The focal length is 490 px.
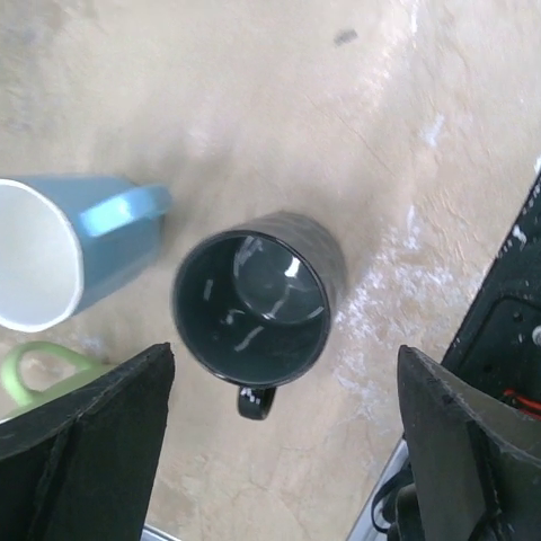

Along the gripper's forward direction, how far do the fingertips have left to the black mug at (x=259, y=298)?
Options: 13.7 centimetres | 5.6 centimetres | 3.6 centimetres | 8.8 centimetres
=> 13.7 centimetres
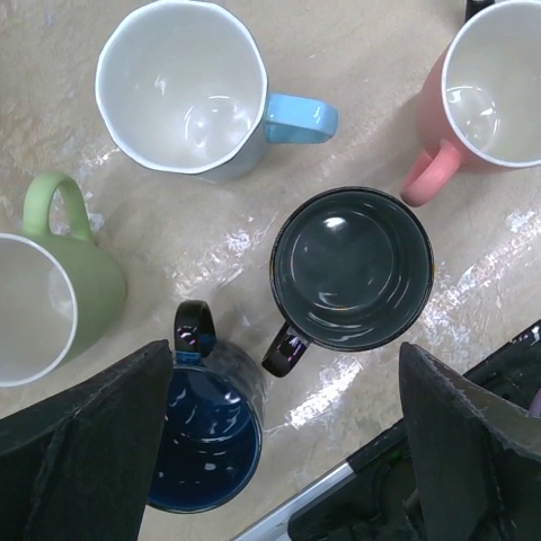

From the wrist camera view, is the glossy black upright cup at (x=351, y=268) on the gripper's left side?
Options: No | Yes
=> No
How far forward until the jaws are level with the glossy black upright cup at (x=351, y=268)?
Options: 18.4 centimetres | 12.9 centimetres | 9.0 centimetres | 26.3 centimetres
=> 12.9 centimetres
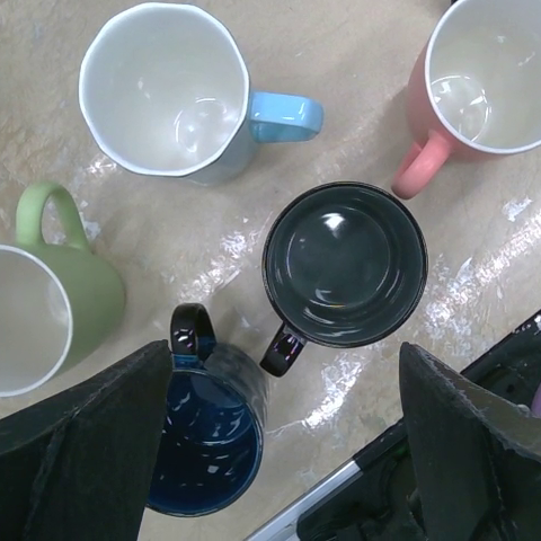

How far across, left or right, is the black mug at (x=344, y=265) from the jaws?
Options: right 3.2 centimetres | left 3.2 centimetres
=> right 3.2 centimetres
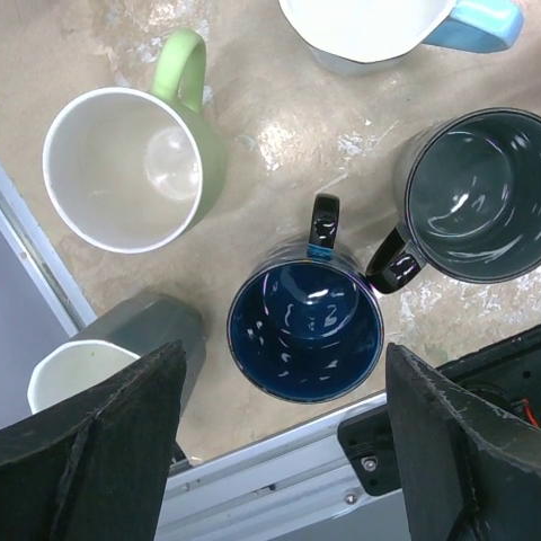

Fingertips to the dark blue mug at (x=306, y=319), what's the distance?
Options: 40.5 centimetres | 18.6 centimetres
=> 18.6 centimetres
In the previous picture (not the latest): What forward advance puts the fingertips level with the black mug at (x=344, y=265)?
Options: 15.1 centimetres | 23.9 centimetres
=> 15.1 centimetres
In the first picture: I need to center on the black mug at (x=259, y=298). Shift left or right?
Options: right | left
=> left
